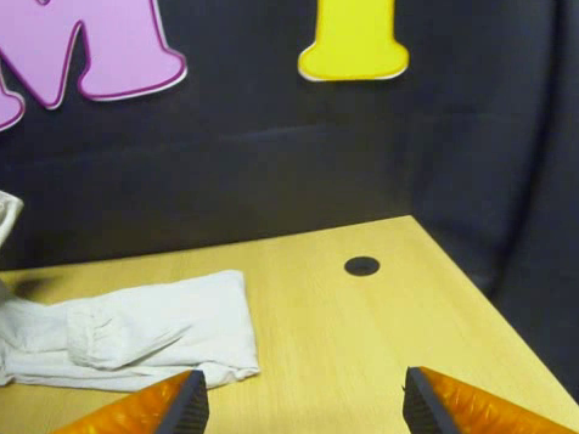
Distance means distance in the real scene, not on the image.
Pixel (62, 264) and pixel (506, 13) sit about 93.8 centimetres from each other.
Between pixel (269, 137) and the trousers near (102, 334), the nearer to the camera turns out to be the trousers near (102, 334).
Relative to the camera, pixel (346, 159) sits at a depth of 60.7 centimetres.
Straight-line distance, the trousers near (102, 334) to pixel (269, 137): 39.7 centimetres.
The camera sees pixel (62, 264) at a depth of 64.8 centimetres.
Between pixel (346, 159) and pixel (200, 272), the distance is 31.1 centimetres.
